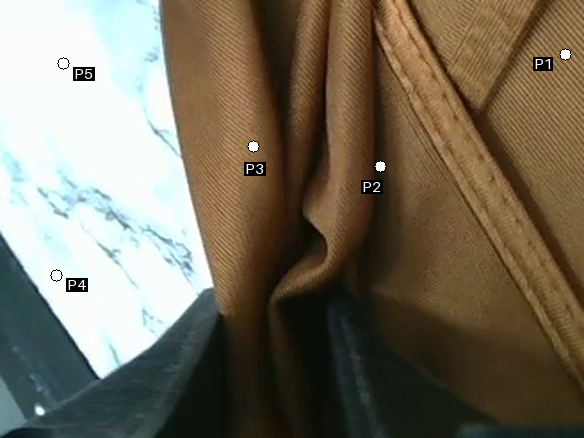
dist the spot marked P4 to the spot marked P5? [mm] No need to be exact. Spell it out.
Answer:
one hundred thirteen millimetres
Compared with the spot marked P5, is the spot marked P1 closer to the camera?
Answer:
yep
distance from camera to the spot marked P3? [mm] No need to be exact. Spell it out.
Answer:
one hundred twenty-seven millimetres
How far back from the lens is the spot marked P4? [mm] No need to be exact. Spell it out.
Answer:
three hundred twenty millimetres
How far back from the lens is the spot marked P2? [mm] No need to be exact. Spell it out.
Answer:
one hundred thirty-three millimetres
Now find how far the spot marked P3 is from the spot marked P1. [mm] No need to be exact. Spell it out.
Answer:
fifty-five millimetres
